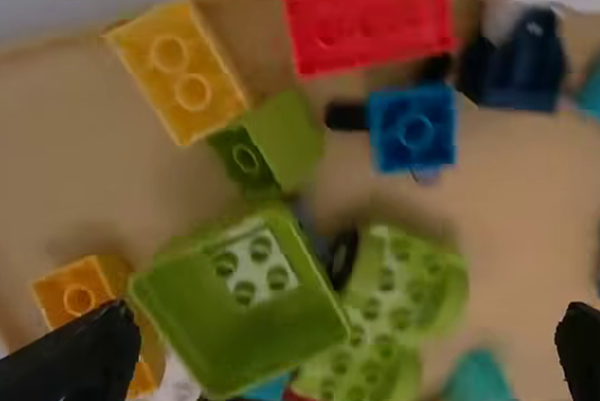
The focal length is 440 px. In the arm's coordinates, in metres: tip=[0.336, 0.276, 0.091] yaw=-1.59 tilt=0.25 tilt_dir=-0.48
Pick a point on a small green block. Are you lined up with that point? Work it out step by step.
Small green block: pixel (283, 141)
Where the gripper would land: (317, 185)
Offset right in the picture ≈ -0.013 m
Offset up in the picture ≈ 0.026 m
Picture right, in the arm's axes = (cos(yaw), sin(yaw)) = (cos(-1.59), sin(-1.59)) = (-0.019, -1.000)
Picture up, in the arm's axes = (-sin(yaw), cos(yaw)) = (1.000, -0.019)
Move = offset right · picture right + offset up · picture up = -0.013 · (-0.019, -1.000) + 0.026 · (1.000, -0.019) = (0.026, 0.013) m
Goal = tip + move = (0.336, 0.276) + (0.026, 0.013) = (0.362, 0.289) m
Length of the move = √(0.026² + 0.013²) = 0.029 m
Lined up (within 0.02 m)? 0.029 ≥ 0.02, so no
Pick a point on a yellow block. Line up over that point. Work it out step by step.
Yellow block: pixel (178, 71)
Where the gripper would land: (317, 185)
Offset right in the picture ≈ -0.052 m
Offset up in the picture ≈ 0.053 m
Picture right, in the arm's axes = (cos(yaw), sin(yaw)) = (cos(-1.59), sin(-1.59)) = (-0.019, -1.000)
Picture up, in the arm's axes = (-sin(yaw), cos(yaw)) = (1.000, -0.019)
Move = offset right · picture right + offset up · picture up = -0.052 · (-0.019, -1.000) + 0.053 · (1.000, -0.019) = (0.054, 0.051) m
Goal = tip + move = (0.336, 0.276) + (0.054, 0.051) = (0.390, 0.327) m
Length of the move = √(0.054² + 0.051²) = 0.074 m
Lined up before the move (within 0.02 m)? 0.074 ≥ 0.02, so no
